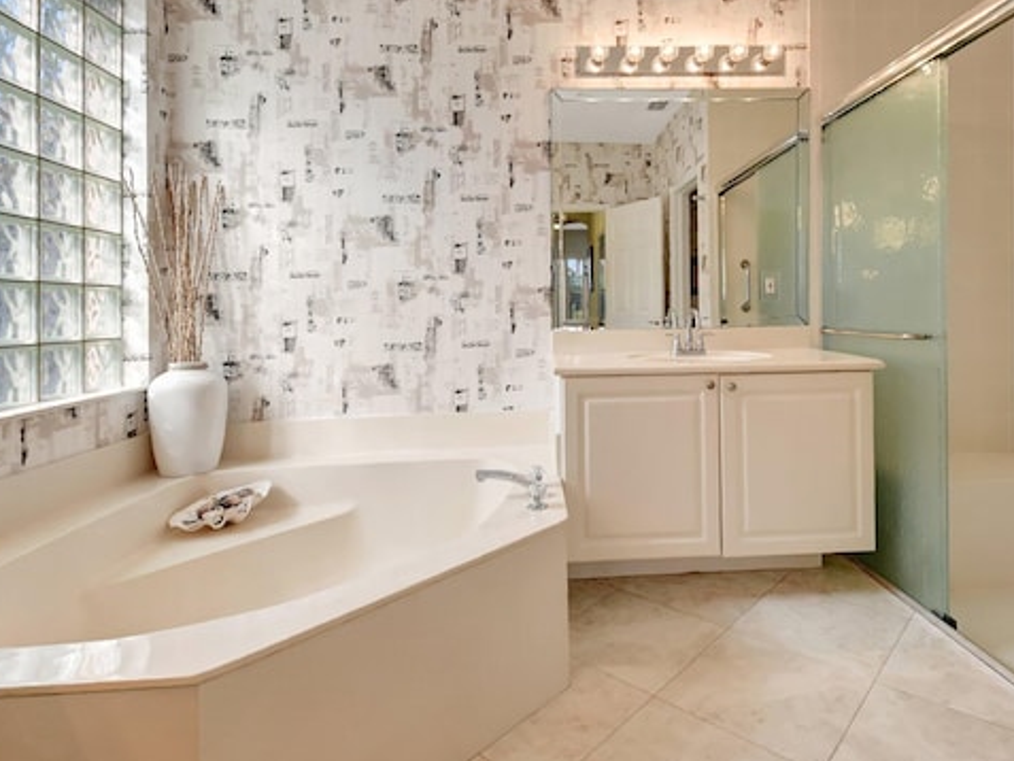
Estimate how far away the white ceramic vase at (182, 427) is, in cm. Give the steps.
Edge pixels: (187, 362), (187, 476)
Real size ≈ 37.5 cm
Apparent size = 476 - 362 = 114 px
Focal length ≈ 570 px
Depth = focal length · real size / apparent size = 570 · 37.5 / 114 = 187.5 cm
